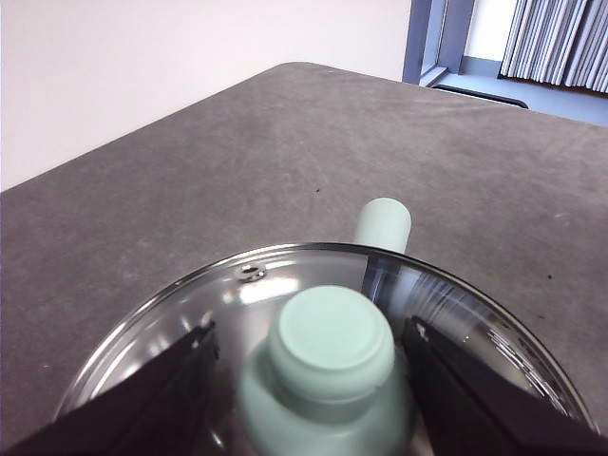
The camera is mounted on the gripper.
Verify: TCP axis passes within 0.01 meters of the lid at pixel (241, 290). No
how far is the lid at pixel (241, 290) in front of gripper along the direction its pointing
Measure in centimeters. 2.9 centimeters
